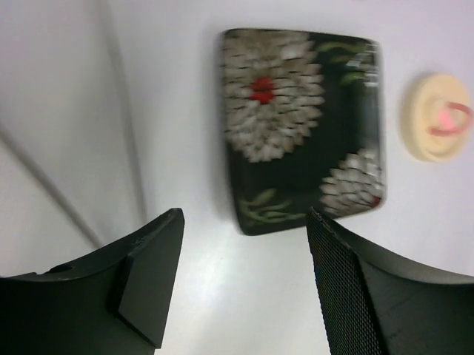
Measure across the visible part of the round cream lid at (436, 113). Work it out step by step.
Physical size ≈ 11.3 cm
Endpoints: (436, 74), (436, 160)
Apparent size = 160 − 74 = 86 px
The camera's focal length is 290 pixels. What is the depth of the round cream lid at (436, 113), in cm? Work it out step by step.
Distance = focal length × physical size ÷ apparent size = 290 × 11.3 ÷ 86 = 38.1 cm
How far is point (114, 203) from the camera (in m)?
0.250
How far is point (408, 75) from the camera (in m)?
0.371
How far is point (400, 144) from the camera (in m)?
0.375
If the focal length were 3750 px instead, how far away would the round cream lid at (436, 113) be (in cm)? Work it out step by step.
Distance = focal length × physical size ÷ apparent size = 3750 × 11.3 ÷ 86 = 492.7 cm
